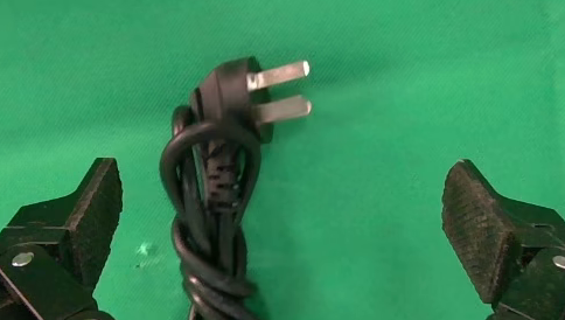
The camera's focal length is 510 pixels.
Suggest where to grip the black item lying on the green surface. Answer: Around the wrapped cable, avoiding the metal prongs
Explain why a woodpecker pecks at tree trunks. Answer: It pecks to find insects, dig nest holes and communicate by drumming.
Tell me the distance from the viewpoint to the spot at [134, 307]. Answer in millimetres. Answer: 241 millimeters
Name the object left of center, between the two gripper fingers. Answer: A black power cord
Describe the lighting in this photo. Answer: Fairly even, without harsh shadows
